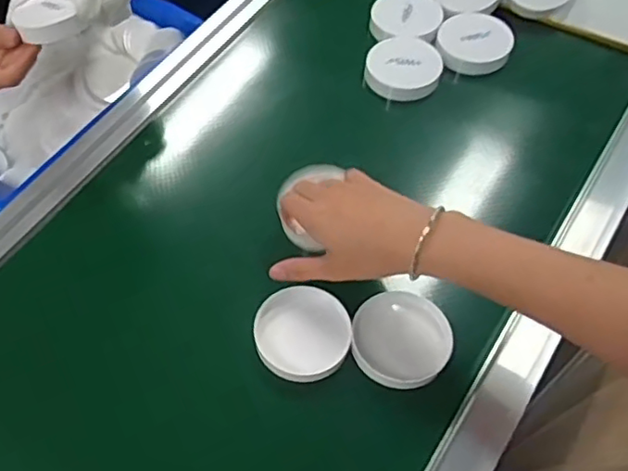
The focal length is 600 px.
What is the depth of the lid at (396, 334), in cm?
48.3
